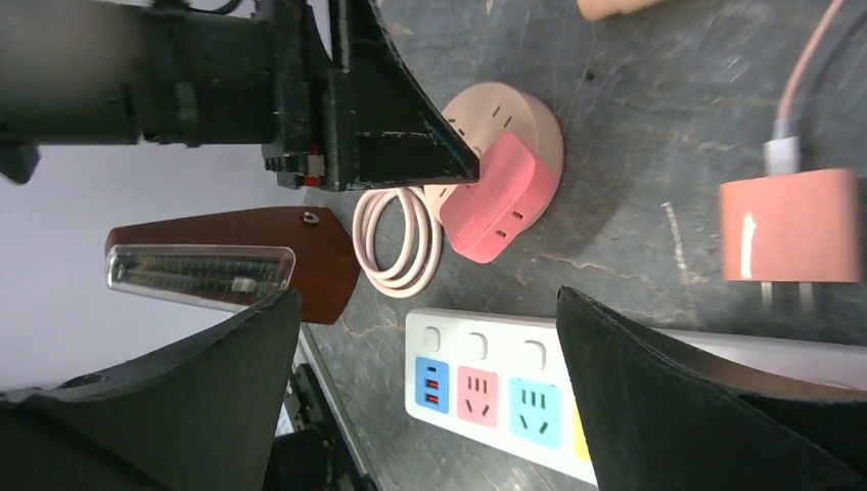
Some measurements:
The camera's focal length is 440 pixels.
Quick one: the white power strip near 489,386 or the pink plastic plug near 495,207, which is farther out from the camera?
white power strip
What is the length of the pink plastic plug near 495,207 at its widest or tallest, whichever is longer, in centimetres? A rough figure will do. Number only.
6
